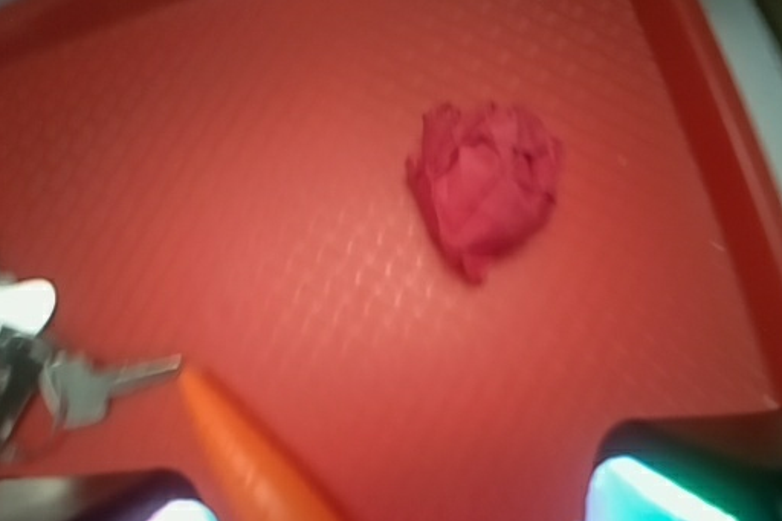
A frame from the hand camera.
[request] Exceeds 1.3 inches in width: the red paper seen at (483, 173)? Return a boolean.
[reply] true
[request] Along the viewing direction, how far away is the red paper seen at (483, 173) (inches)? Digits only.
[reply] 7.3
